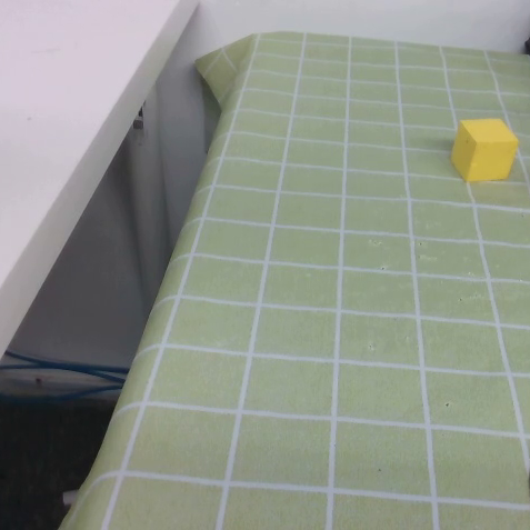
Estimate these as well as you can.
<question>How far does the camera sit from the yellow cube?</question>
<answer>52.6cm.</answer>
<question>To pick up the yellow cube, how wide is it across?</question>
<answer>5.2cm.</answer>
